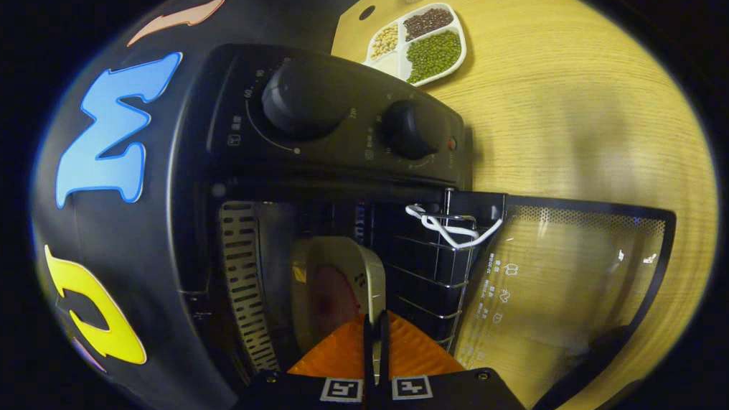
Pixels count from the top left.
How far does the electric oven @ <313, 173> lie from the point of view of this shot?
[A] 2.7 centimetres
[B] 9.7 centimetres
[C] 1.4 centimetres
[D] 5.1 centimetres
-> B
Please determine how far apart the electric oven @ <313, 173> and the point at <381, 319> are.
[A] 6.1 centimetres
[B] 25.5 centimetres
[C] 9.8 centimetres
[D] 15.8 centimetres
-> C
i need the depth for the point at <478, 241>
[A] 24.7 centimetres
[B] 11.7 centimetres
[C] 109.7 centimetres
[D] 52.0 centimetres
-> B
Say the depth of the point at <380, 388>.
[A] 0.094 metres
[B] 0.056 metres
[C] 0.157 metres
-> B
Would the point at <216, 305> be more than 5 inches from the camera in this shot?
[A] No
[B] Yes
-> A
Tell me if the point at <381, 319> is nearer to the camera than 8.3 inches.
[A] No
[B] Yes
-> B
